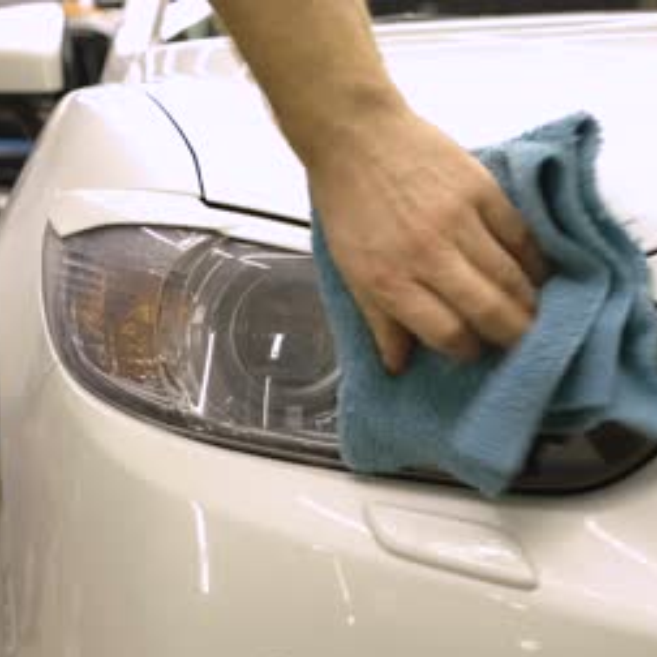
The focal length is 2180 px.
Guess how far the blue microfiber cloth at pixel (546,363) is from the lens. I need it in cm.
121cm.
